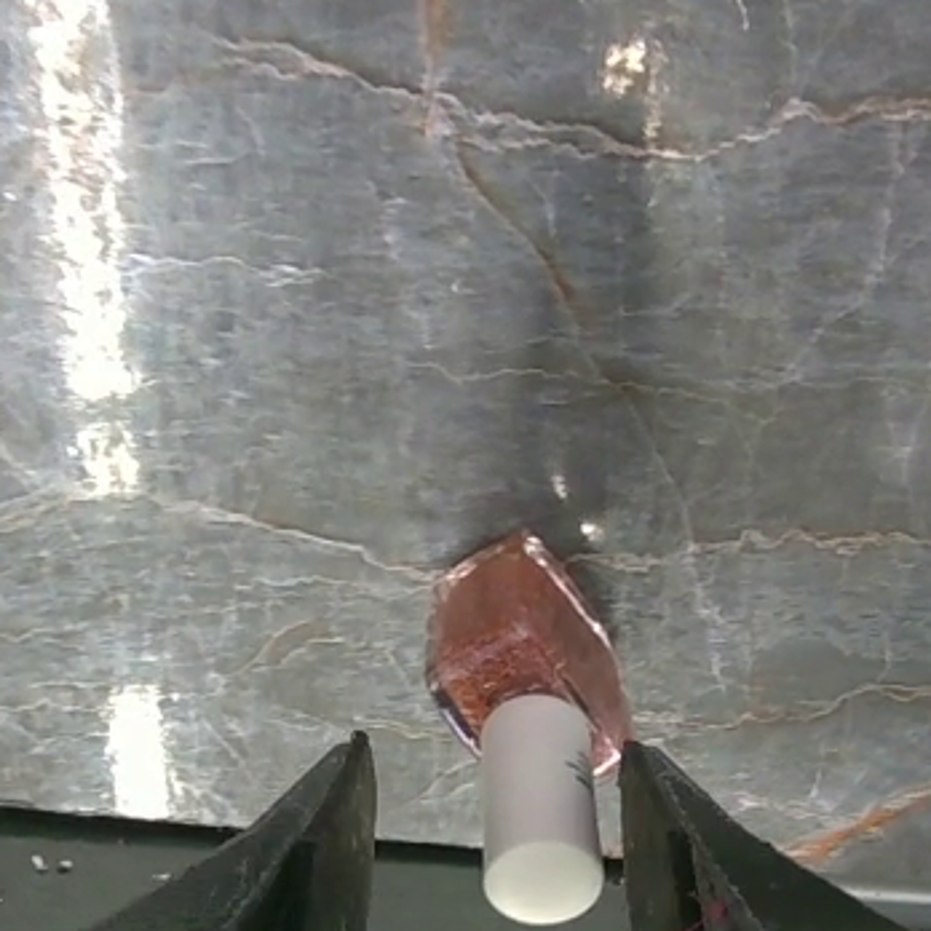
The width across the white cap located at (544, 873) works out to 0.014 m.
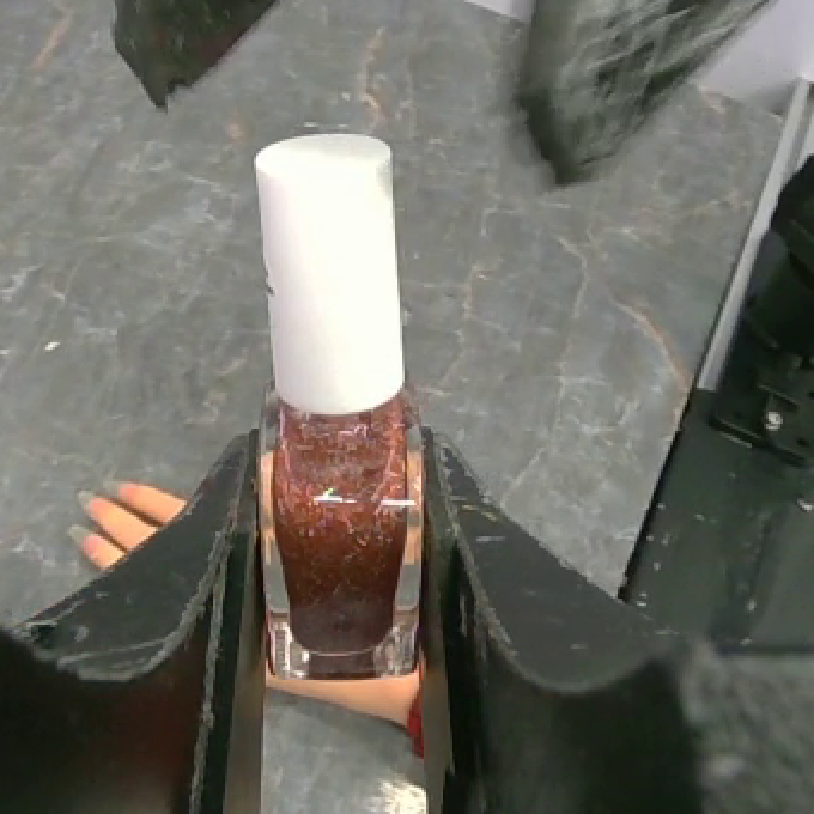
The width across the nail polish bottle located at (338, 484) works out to 0.018 m.
